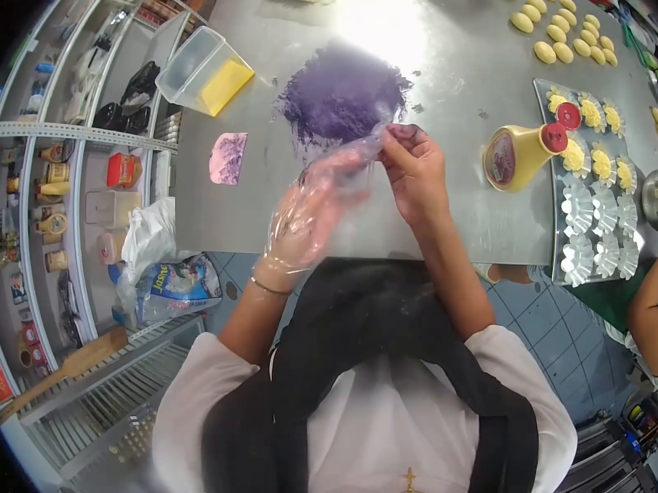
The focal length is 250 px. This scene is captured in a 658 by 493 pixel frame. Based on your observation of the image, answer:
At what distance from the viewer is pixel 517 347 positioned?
248 millimetres

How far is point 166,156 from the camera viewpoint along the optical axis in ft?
4.37

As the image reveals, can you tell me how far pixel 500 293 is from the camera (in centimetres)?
119.4

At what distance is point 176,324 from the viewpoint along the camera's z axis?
1453 mm

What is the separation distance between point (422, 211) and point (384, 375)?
6.75 inches

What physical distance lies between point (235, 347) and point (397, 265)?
0.977ft

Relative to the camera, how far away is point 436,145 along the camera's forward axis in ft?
0.84

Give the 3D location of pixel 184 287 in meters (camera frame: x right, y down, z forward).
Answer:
(-0.881, 0.243, 1.349)

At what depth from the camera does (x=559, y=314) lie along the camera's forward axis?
1.12m

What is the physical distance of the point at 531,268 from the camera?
2.630ft

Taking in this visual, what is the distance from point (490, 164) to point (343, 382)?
0.40 meters

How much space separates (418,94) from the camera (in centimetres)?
39.6

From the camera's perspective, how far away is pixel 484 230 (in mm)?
401

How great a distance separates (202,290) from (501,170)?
5.444ft

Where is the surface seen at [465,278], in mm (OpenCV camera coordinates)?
(174, 40, 289)

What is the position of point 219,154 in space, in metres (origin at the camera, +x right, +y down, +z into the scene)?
(-0.249, -0.207, 0.508)
